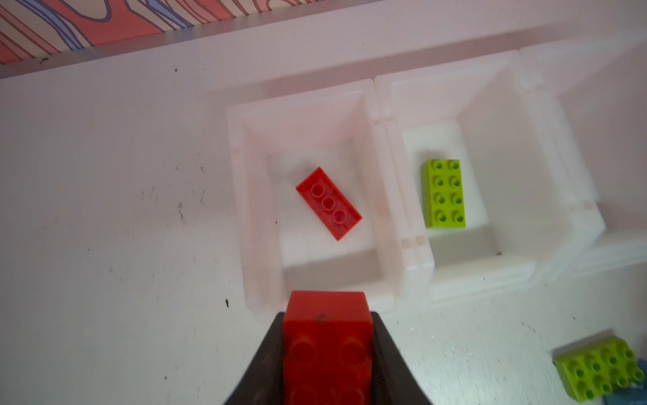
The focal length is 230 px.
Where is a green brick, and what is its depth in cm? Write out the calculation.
Position in the image: (443, 204)
Endpoints: (440, 160), (445, 227)
Size in the image = √((445 − 440)² + (227 − 160)²) = 67 px
True size ≈ 6.2 cm
Distance from the camera = focal length × true size / size in the image = 230 × 6.2 / 67 = 21.3 cm
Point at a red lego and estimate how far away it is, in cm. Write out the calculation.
Position in the image: (327, 321)
Endpoints: (284, 347), (371, 347)
Size in the image = 371 − 284 = 87 px
True size ≈ 2.9 cm
Distance from the camera = focal length × true size / size in the image = 230 × 2.9 / 87 = 7.7 cm
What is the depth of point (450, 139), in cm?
25.2
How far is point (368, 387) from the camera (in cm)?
7.5
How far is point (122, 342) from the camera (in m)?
0.22
